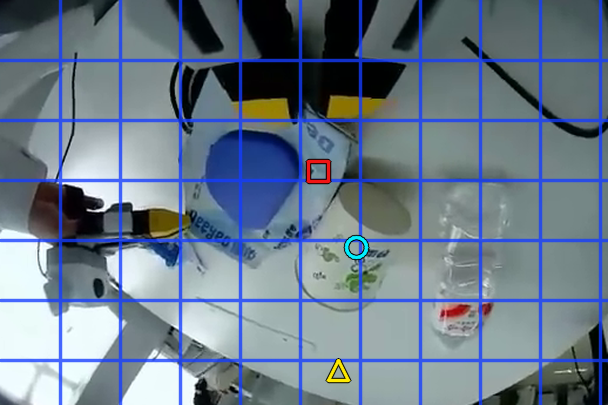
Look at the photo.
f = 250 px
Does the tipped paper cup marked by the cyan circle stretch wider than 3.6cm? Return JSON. {"value": true}
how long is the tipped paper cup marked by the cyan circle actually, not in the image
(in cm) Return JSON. {"value_cm": 9.7}
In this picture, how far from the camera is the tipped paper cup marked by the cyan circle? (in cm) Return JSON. {"value_cm": 14.7}
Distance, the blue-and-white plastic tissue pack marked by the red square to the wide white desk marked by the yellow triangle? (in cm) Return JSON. {"value_cm": 49.9}
